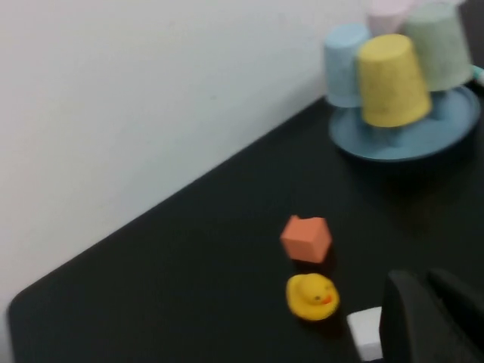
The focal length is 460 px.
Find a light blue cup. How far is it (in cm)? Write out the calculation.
Pixel: (343, 41)
Opposite edges: (337, 106), (350, 24)
Apparent span = √((350 − 337)² + (106 − 24)²) = 83 px
True span ≈ 10.3 cm
Depth = focal length × true span ÷ apparent span = 460 × 10.3 ÷ 83 = 57.1 cm
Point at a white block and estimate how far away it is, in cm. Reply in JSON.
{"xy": [364, 323], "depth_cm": 41.4}
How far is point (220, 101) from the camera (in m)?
0.677
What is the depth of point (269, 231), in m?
0.582
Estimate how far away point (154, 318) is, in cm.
53.6
